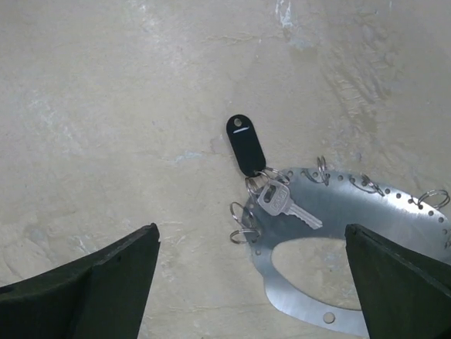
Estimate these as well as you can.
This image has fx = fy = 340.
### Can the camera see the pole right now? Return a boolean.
false

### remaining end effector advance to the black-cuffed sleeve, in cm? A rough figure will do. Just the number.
black-cuffed sleeve not found

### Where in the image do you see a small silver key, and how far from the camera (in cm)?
284,202, 26 centimeters

